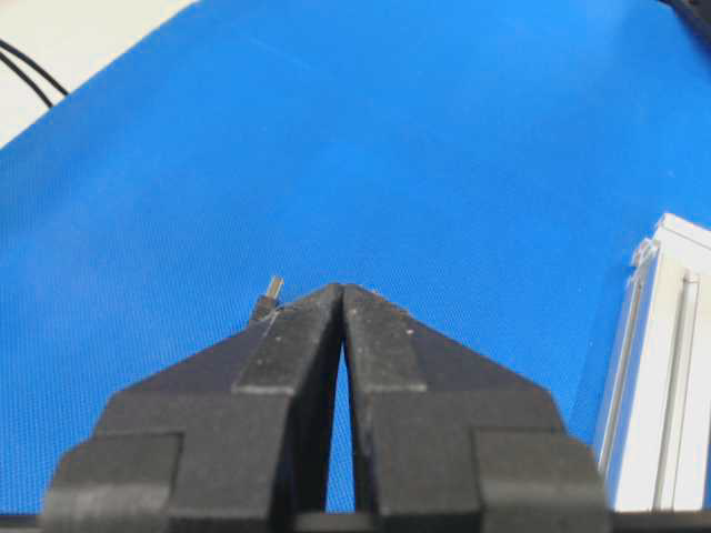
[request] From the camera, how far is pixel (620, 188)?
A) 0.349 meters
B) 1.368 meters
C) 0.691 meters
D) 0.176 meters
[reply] A)
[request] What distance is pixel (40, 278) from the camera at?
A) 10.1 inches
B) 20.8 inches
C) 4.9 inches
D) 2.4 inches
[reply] A)
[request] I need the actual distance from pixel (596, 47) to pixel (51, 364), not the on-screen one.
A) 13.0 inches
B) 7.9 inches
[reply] A)
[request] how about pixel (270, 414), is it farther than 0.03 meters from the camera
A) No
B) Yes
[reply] B)
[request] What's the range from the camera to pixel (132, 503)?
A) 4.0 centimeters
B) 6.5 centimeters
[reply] B)
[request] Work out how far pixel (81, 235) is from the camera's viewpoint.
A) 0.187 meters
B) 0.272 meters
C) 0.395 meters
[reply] B)
